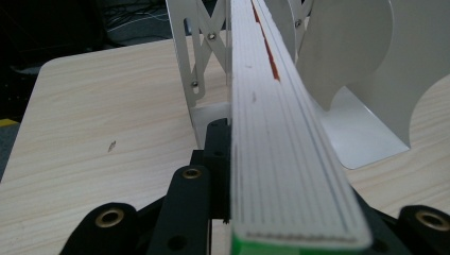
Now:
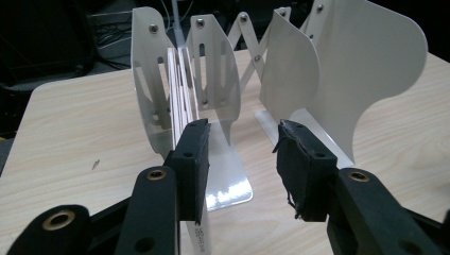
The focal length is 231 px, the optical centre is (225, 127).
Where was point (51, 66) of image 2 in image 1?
[60, 49]
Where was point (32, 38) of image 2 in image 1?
[40, 19]
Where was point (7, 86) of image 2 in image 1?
[18, 69]
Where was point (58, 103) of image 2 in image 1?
[69, 80]
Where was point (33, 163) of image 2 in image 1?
[43, 143]
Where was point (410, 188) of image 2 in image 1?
out of view
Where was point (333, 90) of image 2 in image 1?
[388, 62]
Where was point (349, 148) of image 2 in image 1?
[405, 130]
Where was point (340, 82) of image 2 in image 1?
[398, 51]
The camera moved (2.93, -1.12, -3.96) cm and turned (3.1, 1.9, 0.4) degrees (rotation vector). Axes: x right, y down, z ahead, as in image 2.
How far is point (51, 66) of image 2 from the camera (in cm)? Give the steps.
Match in image 1: (60, 49)
Lens distortion: small
With the camera's turn undone = (60, 49) rotated by (-3.1, -1.9, -0.4) degrees = (51, 62)
Parallax in y = 62 − 66 = -4 px, too small to triangulate
Depth ≈ 126.5 cm
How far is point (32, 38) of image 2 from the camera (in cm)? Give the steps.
Match in image 1: (40, 19)
Lens distortion: small
With the camera's turn undone = (40, 19) rotated by (-3.1, -1.9, -0.4) degrees = (31, 32)
Parallax in y = 32 − 38 = -6 px, too small to triangulate
Depth ≈ 114.7 cm
